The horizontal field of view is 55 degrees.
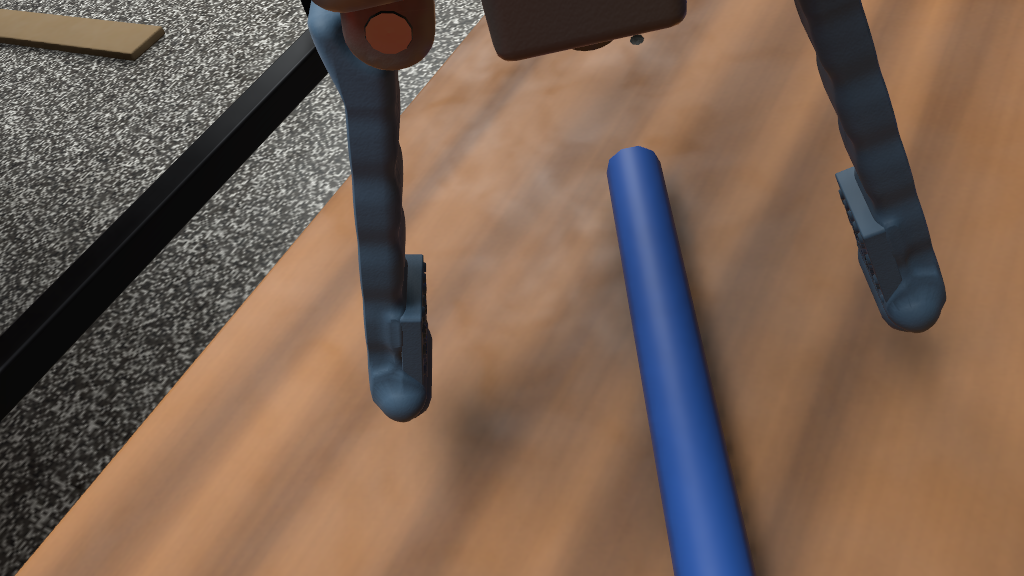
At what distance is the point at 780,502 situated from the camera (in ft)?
0.872

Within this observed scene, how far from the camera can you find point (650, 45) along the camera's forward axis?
0.428 metres

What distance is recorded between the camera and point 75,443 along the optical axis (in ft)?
5.022

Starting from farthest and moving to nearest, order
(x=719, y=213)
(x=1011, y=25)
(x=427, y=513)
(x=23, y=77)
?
(x=23, y=77) > (x=1011, y=25) > (x=719, y=213) > (x=427, y=513)

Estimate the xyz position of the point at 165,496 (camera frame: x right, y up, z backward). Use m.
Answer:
(-0.112, -0.067, -0.315)

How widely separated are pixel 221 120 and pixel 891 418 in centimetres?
119.3

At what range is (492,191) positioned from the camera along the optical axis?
38.4 centimetres

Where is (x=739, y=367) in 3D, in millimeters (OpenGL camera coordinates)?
(70, -24, -300)

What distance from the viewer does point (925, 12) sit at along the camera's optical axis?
1.315 ft

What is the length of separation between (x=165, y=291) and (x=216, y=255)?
0.360 ft

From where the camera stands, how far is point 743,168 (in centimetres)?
36.1

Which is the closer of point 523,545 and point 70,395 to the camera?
point 523,545

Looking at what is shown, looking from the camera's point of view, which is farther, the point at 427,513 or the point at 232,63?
the point at 232,63

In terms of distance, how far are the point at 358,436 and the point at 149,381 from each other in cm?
138.9

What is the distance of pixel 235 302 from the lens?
1676mm

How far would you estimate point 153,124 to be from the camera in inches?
84.32

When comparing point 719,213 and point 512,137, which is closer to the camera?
point 719,213

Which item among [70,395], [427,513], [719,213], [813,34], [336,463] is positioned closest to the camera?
[813,34]

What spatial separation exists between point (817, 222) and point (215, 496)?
21.9 cm

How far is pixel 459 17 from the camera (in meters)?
2.166

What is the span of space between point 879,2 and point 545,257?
0.191m

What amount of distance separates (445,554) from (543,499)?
32mm

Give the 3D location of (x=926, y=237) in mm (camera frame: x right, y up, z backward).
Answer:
(102, 12, -239)
